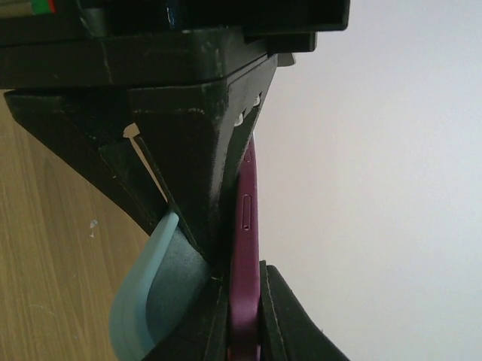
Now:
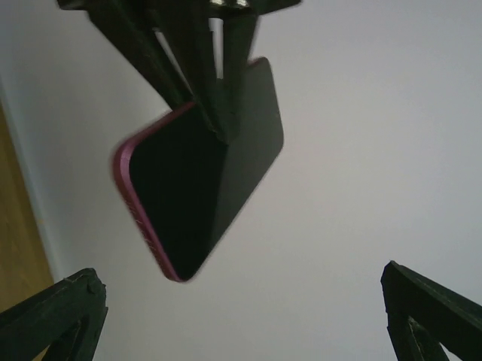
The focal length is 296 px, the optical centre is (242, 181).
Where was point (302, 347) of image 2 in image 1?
out of view
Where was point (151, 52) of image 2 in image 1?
moved
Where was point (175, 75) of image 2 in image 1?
moved
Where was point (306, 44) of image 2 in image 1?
out of view
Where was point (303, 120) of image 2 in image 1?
out of view
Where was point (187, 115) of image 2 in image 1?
moved
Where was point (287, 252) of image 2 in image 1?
out of view
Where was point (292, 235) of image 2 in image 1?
out of view
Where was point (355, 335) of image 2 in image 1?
out of view
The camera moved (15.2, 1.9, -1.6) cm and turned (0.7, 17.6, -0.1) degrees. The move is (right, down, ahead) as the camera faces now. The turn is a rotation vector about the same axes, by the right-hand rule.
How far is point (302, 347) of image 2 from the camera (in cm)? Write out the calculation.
In image 1: out of view, so can't triangulate
Depth: about 51.7 cm
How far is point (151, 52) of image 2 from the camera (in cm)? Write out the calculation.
In image 1: it moved, so can't triangulate
Depth: about 12.5 cm
